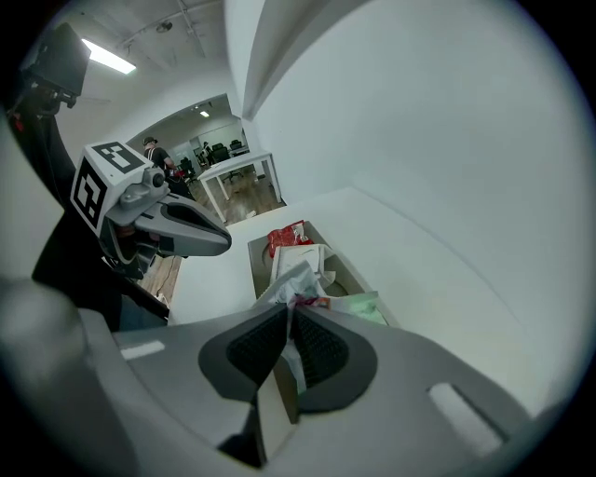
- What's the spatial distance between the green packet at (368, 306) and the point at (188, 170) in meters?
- about 6.285 m
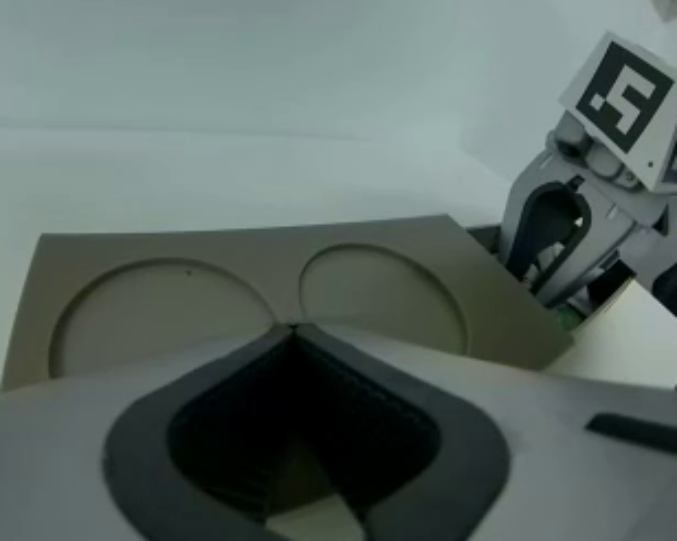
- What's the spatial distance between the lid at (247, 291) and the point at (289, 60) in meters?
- about 0.332 m
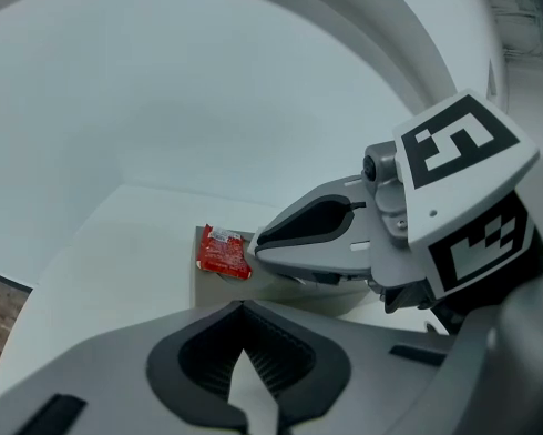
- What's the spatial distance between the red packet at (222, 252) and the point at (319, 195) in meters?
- about 0.114 m
